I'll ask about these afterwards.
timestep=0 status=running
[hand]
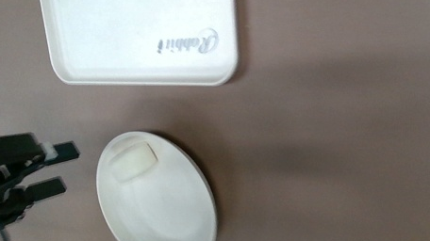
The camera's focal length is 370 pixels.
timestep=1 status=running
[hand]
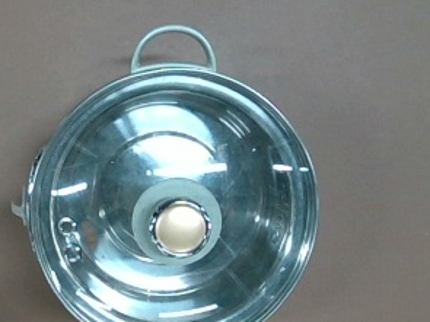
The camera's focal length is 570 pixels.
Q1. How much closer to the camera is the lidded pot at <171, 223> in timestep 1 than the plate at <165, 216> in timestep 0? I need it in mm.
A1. 79 millimetres

